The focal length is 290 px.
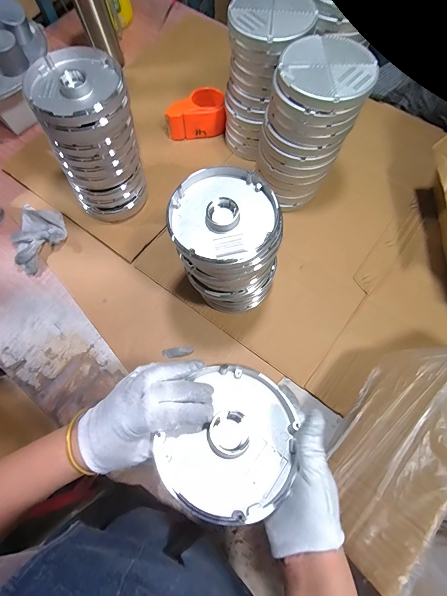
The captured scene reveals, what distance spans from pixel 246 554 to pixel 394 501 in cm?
26.7

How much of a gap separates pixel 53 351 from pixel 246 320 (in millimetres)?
350

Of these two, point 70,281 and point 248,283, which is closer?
point 248,283

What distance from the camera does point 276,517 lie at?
0.262 m

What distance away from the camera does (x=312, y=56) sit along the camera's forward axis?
415 millimetres

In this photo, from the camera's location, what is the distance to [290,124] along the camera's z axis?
459 mm

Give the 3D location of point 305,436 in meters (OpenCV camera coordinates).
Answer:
(0.073, 0.123, 0.259)

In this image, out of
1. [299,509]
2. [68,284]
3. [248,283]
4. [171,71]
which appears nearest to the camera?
[299,509]

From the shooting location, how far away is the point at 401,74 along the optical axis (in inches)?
25.26

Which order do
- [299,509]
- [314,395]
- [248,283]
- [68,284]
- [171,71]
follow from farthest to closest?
1. [171,71]
2. [68,284]
3. [314,395]
4. [248,283]
5. [299,509]

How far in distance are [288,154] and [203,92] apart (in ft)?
1.013

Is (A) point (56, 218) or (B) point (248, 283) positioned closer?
(B) point (248, 283)

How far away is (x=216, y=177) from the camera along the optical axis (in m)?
0.391

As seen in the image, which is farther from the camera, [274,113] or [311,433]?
[274,113]

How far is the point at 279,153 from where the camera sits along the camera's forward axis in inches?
19.28

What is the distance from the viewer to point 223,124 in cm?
63.9

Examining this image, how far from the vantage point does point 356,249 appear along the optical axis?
22.26 inches

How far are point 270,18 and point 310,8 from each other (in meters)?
0.064

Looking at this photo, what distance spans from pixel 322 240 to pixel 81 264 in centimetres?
47.2

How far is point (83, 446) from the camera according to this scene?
27.4cm

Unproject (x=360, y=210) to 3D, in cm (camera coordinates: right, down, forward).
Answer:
(27.7, -17.6, 58.8)

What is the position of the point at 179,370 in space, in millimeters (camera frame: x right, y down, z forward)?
(-46, 75, 305)

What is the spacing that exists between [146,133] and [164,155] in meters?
0.062
